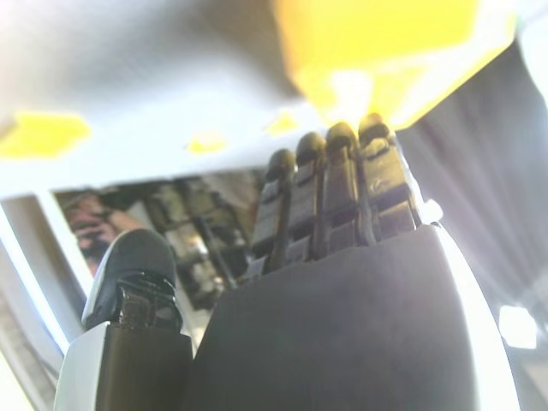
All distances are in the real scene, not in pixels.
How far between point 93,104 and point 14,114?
0.040m

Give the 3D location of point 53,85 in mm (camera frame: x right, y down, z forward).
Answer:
(-123, -69, 142)

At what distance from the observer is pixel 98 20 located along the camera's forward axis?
0.392 ft

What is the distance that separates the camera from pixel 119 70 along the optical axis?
0.154m

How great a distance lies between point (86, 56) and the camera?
0.443ft

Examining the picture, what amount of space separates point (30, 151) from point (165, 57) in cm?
11.2

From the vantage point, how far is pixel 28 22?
0.347 ft

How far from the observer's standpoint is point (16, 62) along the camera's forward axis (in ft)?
0.393

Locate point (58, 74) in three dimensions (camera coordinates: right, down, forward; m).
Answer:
(-0.117, -0.072, 0.138)

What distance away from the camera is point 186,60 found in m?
0.173

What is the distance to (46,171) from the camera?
0.708 feet

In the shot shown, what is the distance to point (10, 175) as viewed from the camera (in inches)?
7.75

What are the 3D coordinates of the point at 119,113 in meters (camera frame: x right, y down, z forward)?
(-0.119, -0.072, 0.193)

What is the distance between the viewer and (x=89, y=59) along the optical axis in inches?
5.42

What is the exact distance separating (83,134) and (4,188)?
8.0 cm
